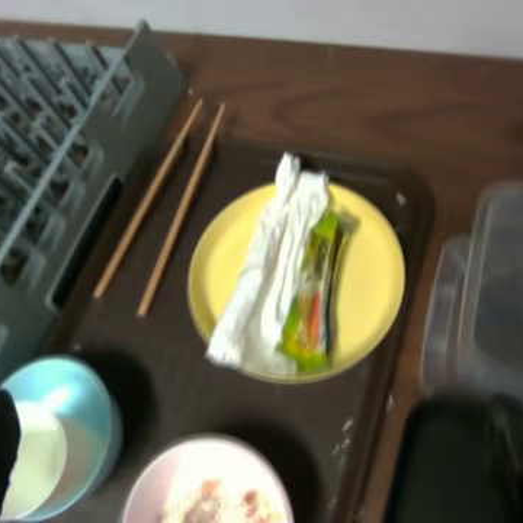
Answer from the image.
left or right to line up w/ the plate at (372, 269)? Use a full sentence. With respect to the fingers, the plate at (372, 269) is located on the right.
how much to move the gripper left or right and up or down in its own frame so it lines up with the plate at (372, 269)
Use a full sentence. To center the plate at (372, 269) on the tool axis, the gripper moves 4.3 in to the right and 4.2 in down.
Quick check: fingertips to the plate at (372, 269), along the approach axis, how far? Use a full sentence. In the gripper's forward direction, the gap from the tips to the plate at (372, 269) measures 11.7 in.
